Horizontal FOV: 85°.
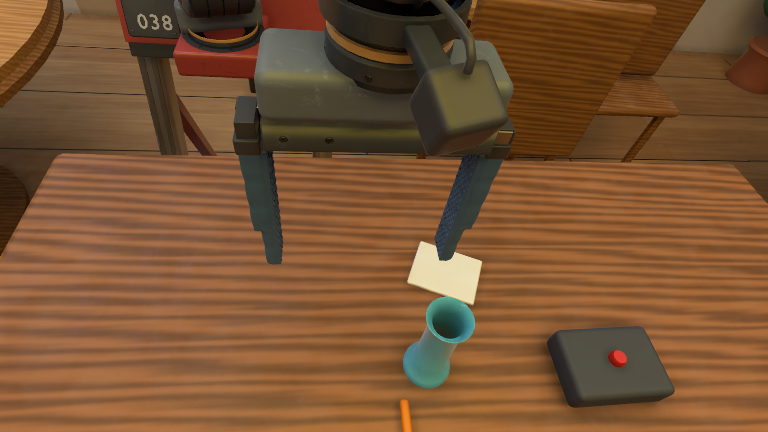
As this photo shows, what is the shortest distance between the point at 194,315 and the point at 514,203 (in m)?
0.533

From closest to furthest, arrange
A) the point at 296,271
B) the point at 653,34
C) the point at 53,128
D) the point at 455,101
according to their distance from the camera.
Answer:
the point at 455,101
the point at 296,271
the point at 653,34
the point at 53,128

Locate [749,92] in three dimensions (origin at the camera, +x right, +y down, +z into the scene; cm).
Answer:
(235.2, -79.5, 272.3)

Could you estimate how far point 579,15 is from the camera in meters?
0.965

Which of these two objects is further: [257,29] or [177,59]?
[257,29]

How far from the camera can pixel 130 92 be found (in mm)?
2026

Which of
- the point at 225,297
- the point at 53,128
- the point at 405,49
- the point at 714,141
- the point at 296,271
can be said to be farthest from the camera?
the point at 714,141

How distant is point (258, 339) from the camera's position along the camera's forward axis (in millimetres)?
537

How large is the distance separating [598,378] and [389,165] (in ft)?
1.499

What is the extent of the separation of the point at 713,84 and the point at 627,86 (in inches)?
64.16

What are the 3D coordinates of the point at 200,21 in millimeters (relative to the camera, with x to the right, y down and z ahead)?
(-340, -361, 785)

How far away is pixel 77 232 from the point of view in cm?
60.4

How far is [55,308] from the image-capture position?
53.2 centimetres

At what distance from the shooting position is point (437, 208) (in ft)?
2.336

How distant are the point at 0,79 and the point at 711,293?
4.662ft

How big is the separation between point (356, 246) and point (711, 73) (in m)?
3.275

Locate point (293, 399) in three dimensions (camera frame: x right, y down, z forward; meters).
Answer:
(-0.106, 0.216, 0.497)

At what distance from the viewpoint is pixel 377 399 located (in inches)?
20.00

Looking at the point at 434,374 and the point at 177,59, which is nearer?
the point at 434,374

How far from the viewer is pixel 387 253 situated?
643 millimetres

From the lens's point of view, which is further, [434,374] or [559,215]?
[559,215]

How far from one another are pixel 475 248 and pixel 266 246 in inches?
16.65

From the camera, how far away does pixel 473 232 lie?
0.688 m
